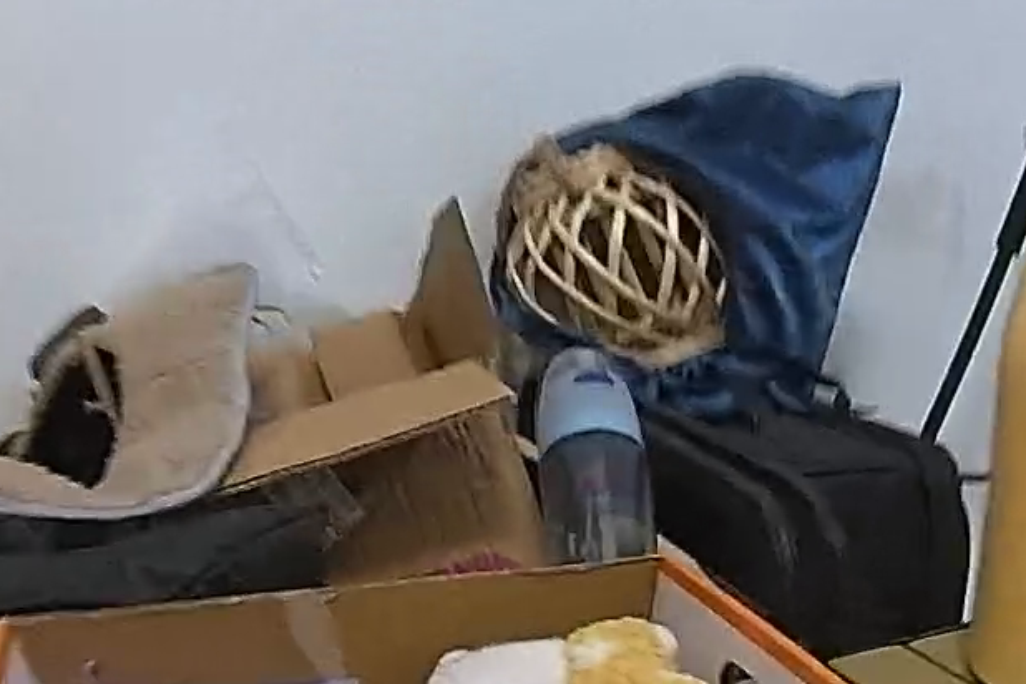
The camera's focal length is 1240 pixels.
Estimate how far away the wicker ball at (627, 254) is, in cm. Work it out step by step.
Actual size ≈ 20.3 cm
Edge pixels: (505, 205), (724, 294)
Size in the image = √((724 - 505)² + (294 - 205)²) = 236 px
Distance = focal length · actual size / size in the image = 1240 · 20.3 / 236 = 106.7 cm
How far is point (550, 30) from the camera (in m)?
1.124
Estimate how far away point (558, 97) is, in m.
1.137
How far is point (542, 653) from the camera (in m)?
0.538
